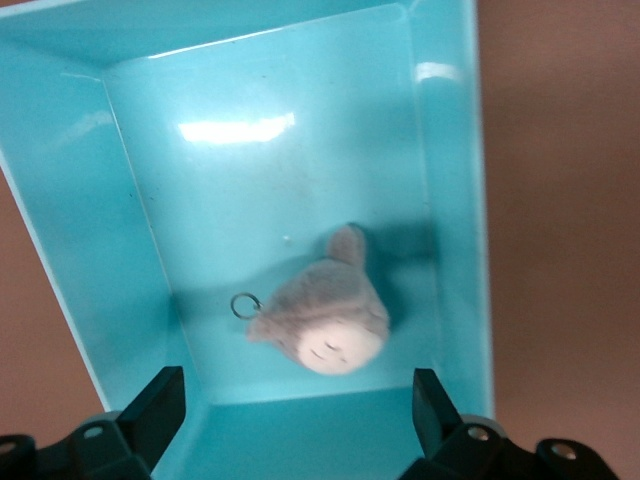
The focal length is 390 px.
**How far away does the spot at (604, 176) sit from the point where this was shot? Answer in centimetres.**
27.7

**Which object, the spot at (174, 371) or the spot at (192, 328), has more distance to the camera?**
spot at (192, 328)

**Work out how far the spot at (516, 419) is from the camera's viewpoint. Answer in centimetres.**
35.0

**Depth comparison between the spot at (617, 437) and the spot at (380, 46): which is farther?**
spot at (617, 437)

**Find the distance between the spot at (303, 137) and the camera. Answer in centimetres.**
28.4

